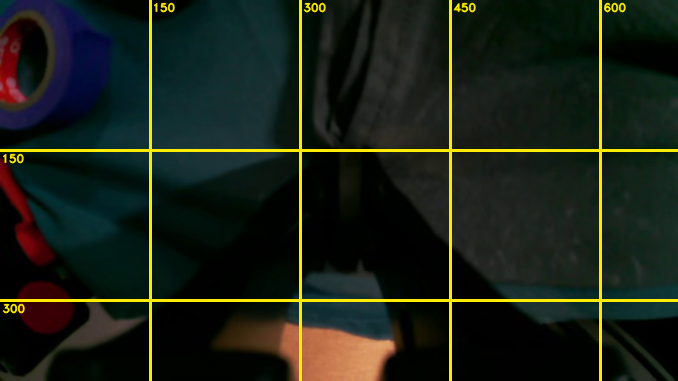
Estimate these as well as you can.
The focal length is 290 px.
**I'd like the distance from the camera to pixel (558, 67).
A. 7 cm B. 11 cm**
B

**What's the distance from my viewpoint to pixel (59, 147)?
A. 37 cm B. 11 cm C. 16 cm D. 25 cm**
B

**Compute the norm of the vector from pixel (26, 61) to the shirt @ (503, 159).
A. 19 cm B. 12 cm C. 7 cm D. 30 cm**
A

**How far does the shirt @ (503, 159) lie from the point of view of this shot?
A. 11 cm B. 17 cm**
A

